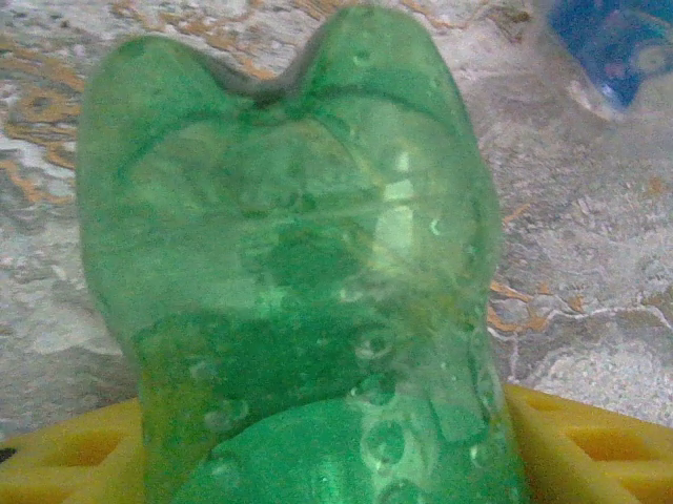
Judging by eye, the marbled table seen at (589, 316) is 0.127 metres from the camera.
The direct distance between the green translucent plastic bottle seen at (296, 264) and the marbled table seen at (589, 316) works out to 0.108 metres.
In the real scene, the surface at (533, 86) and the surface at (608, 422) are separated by 0.092 metres, point to point.
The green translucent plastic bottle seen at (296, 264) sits 0.062 metres from the camera.
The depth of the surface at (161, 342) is 0.064 metres.
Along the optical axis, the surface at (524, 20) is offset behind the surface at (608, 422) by 0.047 metres.
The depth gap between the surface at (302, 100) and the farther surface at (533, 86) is 0.049 metres.
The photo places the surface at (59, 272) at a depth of 0.086 metres.
